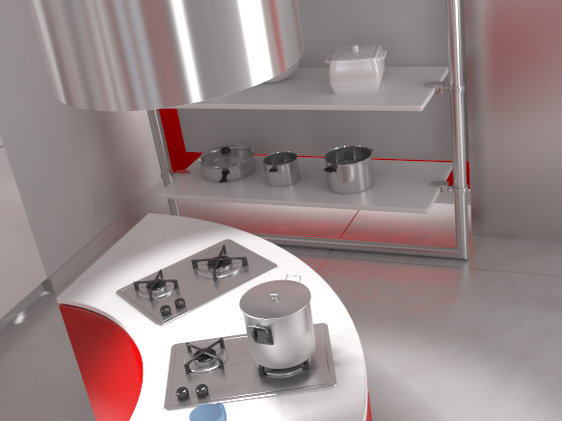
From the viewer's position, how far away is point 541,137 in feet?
13.7

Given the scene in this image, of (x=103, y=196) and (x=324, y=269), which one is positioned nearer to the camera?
(x=324, y=269)

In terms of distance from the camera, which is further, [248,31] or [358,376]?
[358,376]

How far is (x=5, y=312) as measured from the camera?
4322mm

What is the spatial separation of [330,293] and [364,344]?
1.29m

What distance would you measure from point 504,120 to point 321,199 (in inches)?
38.3

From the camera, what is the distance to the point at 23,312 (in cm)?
450

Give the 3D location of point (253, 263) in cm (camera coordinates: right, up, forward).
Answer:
(-9, -18, 281)

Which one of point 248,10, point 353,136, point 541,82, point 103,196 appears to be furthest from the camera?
point 103,196

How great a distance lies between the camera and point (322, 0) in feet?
14.3

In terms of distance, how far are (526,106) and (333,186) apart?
101cm

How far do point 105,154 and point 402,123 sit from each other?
1753mm

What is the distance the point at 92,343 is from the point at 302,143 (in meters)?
2.25

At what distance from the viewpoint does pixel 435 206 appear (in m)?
4.92

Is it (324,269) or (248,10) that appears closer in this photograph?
(248,10)

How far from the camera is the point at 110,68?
191 cm

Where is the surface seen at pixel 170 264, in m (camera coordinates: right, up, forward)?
(-0.38, -0.18, 2.90)

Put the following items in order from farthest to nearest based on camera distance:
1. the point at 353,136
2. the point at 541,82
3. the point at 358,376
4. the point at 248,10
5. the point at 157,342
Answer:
the point at 353,136 → the point at 541,82 → the point at 157,342 → the point at 358,376 → the point at 248,10

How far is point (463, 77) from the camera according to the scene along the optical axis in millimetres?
4252

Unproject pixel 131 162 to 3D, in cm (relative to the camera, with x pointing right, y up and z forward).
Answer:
(-92, 29, 530)

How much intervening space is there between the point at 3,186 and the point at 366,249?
6.15 feet

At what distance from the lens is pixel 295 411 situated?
83.3 inches

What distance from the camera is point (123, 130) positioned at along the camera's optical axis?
5.21m
